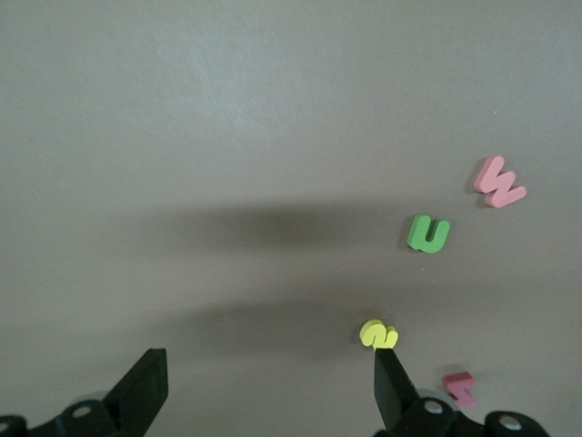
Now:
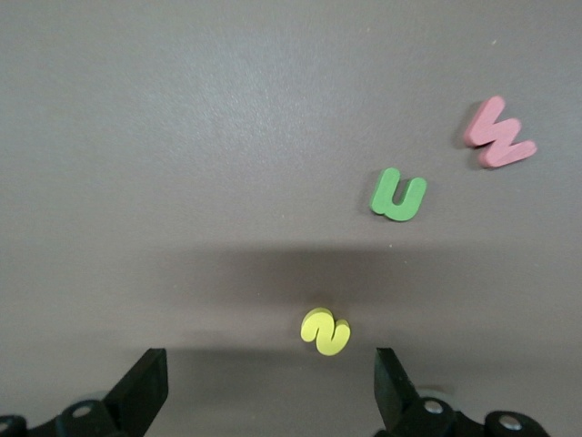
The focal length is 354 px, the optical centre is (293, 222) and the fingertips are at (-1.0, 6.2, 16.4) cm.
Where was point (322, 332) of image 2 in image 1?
[378, 338]
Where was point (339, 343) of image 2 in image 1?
[390, 345]
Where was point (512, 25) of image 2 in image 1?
[508, 100]
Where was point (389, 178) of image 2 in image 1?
[423, 223]
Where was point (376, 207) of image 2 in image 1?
[414, 244]
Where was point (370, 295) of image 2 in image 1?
[410, 307]
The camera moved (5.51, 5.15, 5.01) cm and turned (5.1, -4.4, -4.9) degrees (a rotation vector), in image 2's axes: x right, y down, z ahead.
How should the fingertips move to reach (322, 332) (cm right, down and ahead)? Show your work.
Match in image 1: (378, 338)
Lens distortion: small
With the camera's turn undone = (378, 338) rotated by (-5.1, 4.4, 4.9) degrees = (399, 385)
Disparity in x = 399 - 322 = 77 px
Pixels from centre = 399 - 293 = 106 px
Depth = (focal length * move right - pixels from centre * move ahead) / disparity = (354 * 5.51 - 106 * 5.01) / 77 = (1950.54 - 531.06) / 77 = 1419.48 / 77 = 18.4 cm
Right of the camera = (x - centre x) * depth / focal length = (322 - 293) * 18.4 / 354 = 1.5 cm
Down from the camera = (y - centre y) * depth / focal length = (332 - 222) * 18.4 / 354 = 5.7 cm
From the fingertips = (right, down, depth) - fingertips = (1.5, 5.7, 18.4) - (-1.0, 6.2, 16.4) = (2.5, -0.5, 2.0) cm
Between the fingers? no
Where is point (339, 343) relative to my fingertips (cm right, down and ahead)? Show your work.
Match in image 1: (390, 345)
Lens distortion: small
With the camera's turn undone = (390, 345) rotated by (-5.1, 4.4, 4.9) degrees = (411, 395)
Disparity in x = 411 - 339 = 72 px
Pixels from centre = 411 - 293 = 118 px
Depth = (focal length * move right - pixels from centre * move ahead) / disparity = (354 * 5.51 - 118 * 5.01) / 72 = (1950.54 - 591.18) / 72 = 1359.36 / 72 = 18.9 cm
Right of the camera = (x - centre x) * depth / focal length = (339 - 293) * 18.9 / 354 = 2.5 cm
Down from the camera = (y - centre y) * depth / focal length = (343 - 222) * 18.9 / 354 = 6.5 cm
From the fingertips = (right, down, depth) - fingertips = (2.5, 6.5, 18.9) - (-1.0, 6.2, 16.4) = (3.5, 0.3, 2.5) cm
Between the fingers? no
